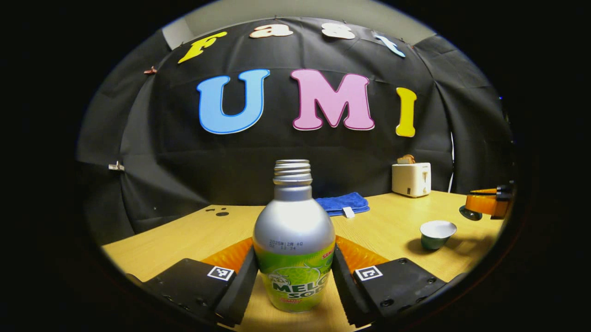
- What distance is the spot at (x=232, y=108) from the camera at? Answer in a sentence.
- From the viewpoint of this photo, the spot at (x=232, y=108) is 501 mm away.
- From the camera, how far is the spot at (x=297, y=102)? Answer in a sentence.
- The scene depth at the spot at (x=297, y=102) is 519 mm.
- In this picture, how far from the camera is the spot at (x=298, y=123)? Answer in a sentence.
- The spot at (x=298, y=123) has a depth from the camera of 539 mm.
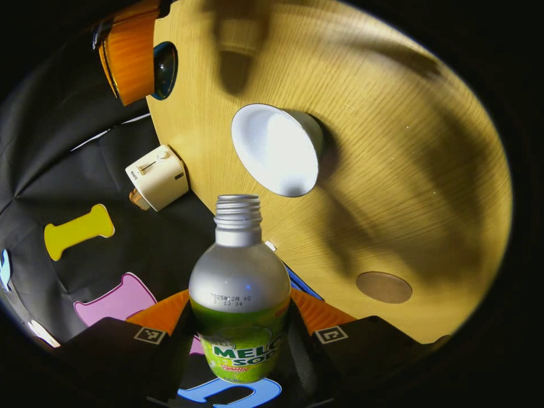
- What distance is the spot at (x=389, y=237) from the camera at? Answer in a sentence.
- From the viewpoint of this photo, the spot at (x=389, y=237) is 157 mm away.
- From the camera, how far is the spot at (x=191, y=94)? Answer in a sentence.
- The scene depth at the spot at (x=191, y=94) is 217 mm.
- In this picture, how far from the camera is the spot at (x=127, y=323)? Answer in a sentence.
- The spot at (x=127, y=323) has a depth from the camera of 49 mm.
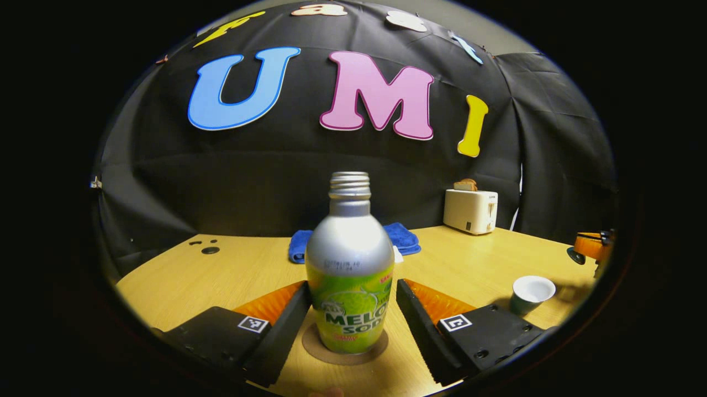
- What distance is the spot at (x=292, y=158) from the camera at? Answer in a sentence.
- From the viewpoint of this photo, the spot at (x=292, y=158) is 420 mm away.
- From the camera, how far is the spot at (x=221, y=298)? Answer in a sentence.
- The scene depth at the spot at (x=221, y=298) is 177 mm.
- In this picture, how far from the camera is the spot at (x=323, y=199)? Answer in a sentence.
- The spot at (x=323, y=199) has a depth from the camera of 486 mm.
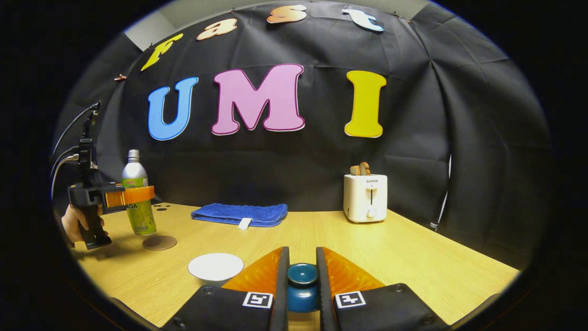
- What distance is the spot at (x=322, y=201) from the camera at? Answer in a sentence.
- From the viewpoint of this photo, the spot at (x=322, y=201) is 670 mm away.
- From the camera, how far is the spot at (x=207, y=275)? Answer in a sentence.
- The scene depth at the spot at (x=207, y=275) is 149 mm.
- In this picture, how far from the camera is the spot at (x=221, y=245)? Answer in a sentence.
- The spot at (x=221, y=245) has a depth from the camera of 333 mm.
